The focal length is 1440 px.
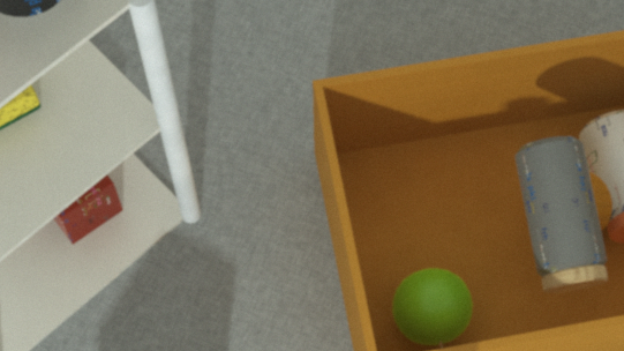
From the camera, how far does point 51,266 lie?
4.988ft

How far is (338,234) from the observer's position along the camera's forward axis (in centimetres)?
142.3

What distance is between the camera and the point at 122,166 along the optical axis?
1565mm

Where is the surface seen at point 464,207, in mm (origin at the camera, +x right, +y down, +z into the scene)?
(164, 34, 1545)

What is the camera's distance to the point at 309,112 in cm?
159.5

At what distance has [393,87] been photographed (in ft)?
4.744

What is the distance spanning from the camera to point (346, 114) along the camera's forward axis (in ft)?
4.874

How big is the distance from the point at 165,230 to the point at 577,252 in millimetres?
445

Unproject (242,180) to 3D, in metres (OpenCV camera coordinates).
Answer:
(-0.075, 0.006, 1.563)

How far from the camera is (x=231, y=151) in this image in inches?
62.09

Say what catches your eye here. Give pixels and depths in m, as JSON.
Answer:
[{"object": "jar", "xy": [562, 214], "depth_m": 1.365}]

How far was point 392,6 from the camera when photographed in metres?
1.648
